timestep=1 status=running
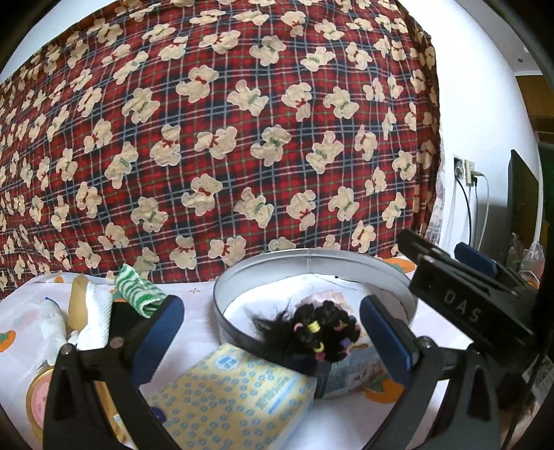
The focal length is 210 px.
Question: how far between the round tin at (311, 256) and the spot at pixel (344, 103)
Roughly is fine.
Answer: 32 centimeters

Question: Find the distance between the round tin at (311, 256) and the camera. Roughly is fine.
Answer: 40 centimeters

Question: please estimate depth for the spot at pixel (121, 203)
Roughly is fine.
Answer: 32 centimeters

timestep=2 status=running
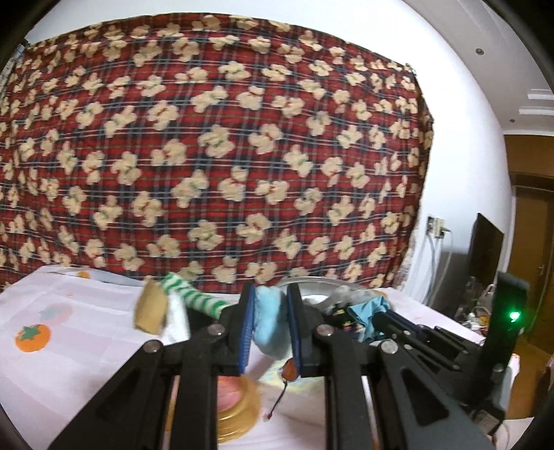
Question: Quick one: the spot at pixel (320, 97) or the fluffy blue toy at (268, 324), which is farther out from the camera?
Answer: the spot at pixel (320, 97)

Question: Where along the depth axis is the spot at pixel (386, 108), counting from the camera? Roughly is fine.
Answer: 52 centimeters

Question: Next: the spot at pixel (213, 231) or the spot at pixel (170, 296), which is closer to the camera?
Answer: the spot at pixel (170, 296)

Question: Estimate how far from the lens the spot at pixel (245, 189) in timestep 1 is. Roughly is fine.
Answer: 37 centimeters

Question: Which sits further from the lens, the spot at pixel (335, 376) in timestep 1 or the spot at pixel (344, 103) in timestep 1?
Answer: the spot at pixel (344, 103) in timestep 1

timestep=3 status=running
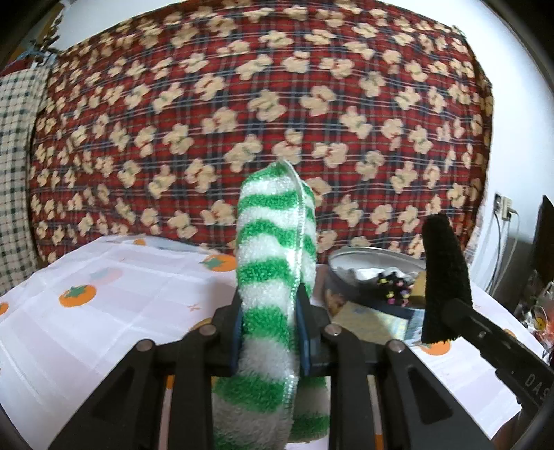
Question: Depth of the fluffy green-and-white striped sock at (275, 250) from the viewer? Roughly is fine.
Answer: 12 centimeters

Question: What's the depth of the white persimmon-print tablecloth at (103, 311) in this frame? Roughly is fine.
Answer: 24 centimeters

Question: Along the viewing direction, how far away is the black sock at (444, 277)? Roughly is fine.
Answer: 11 centimeters

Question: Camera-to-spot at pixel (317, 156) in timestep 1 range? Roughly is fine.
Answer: 37 centimeters

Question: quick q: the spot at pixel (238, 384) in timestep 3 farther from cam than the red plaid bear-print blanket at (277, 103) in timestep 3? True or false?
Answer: false

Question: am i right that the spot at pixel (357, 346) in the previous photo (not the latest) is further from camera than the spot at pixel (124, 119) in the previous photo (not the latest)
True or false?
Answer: false

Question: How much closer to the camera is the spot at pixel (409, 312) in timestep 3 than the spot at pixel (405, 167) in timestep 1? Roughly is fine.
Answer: 20 centimeters

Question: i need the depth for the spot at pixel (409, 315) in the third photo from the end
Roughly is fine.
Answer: 21 centimeters

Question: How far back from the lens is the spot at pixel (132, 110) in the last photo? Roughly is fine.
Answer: 38 centimeters

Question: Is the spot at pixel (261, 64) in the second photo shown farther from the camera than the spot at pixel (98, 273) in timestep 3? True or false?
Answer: true

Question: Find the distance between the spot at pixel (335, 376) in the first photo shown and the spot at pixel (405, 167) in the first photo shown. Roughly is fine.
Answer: 48 centimeters

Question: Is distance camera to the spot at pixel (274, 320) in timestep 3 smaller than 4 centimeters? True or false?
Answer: false

